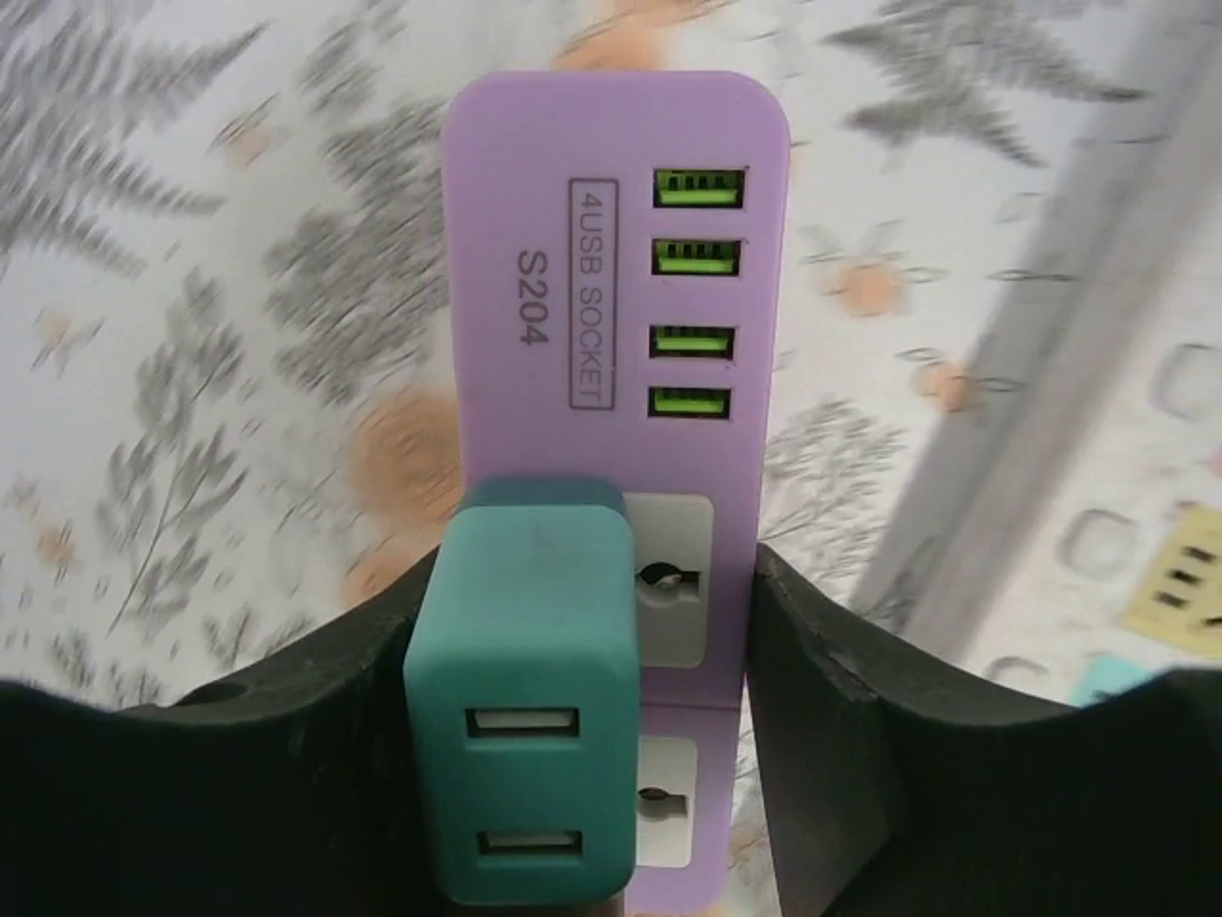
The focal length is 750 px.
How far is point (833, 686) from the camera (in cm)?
8.1
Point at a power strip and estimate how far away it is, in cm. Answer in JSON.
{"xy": [617, 199], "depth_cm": 10.6}
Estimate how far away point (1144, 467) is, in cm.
17.4
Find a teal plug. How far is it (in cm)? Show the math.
Location: (524, 658)
Opposite edges: (407, 692), (638, 692)
Apparent span = 638 - 407 = 231 px
Actual span ≈ 2.6 cm
Distance from the camera = focal length × actual span / apparent span = 750 × 2.6 / 231 = 8.4 cm
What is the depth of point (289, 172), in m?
0.19
